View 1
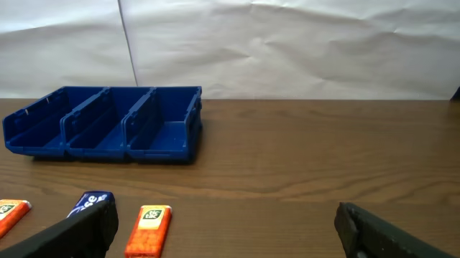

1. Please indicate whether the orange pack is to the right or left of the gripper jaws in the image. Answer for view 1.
Left.
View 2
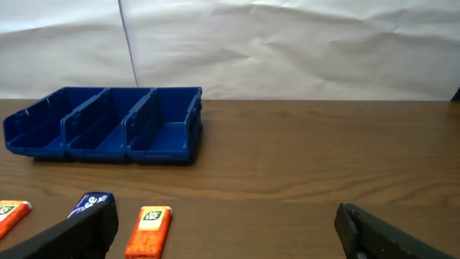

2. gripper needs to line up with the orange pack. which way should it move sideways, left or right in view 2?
Left.
